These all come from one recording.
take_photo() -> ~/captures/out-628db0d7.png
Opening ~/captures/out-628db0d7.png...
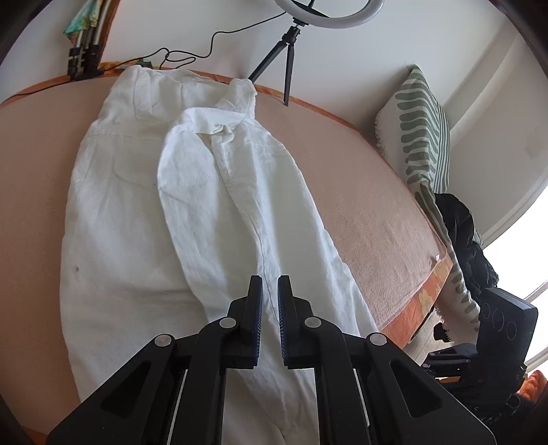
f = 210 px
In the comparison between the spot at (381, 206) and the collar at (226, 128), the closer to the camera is the collar at (226, 128).
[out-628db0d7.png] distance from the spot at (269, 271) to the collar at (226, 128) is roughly 16.5 centimeters
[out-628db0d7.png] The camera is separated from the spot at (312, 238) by 18.3 centimeters.
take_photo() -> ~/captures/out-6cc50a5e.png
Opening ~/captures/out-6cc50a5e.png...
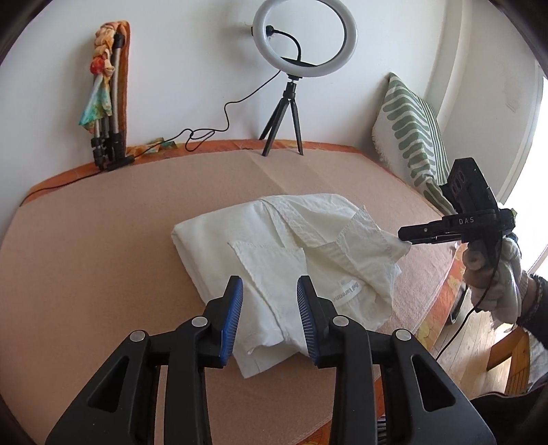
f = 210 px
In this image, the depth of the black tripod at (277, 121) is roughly 47.3 centimeters.
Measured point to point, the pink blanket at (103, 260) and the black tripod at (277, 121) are 46.7 centimeters apart.
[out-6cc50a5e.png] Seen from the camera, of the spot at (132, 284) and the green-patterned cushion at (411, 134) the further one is the green-patterned cushion at (411, 134).
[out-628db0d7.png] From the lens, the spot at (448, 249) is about 49.6 centimeters away.
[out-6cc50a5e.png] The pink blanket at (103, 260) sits 20.3 centimeters from the camera.
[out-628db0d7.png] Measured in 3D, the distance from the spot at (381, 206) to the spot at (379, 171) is 19.1 centimeters.
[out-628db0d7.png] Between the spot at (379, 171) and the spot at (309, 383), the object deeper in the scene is the spot at (379, 171).
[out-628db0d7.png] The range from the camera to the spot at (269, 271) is 14.9 centimeters.
